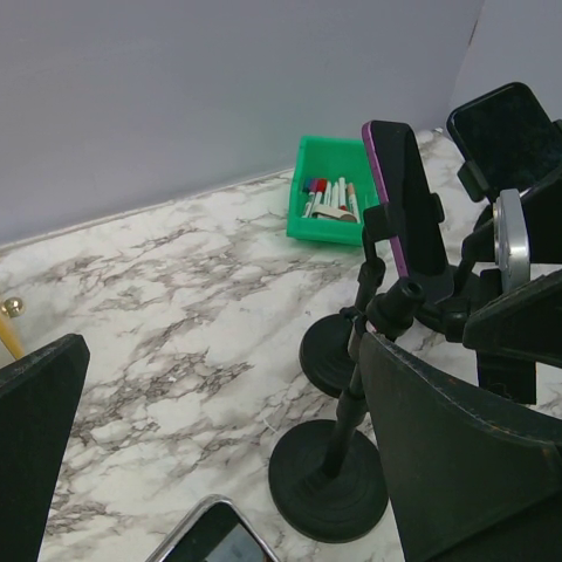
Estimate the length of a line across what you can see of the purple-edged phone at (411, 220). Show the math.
Actual size ~ 14.3 cm
Edge pixels: (386, 122), (433, 302)
Size in pixels = sqrt((433 - 386)**2 + (302 - 122)**2) = 186 px
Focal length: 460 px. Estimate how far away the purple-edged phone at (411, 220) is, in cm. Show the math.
Distance = focal length * actual size / size in pixels = 460 * 14.3 / 186 = 35.4 cm
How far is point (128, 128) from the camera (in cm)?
63.6
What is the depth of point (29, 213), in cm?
66.0
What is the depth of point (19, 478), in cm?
10.5
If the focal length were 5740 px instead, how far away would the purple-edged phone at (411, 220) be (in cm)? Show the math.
Distance = focal length * actual size / size in pixels = 5740 * 14.3 / 186 = 441.3 cm
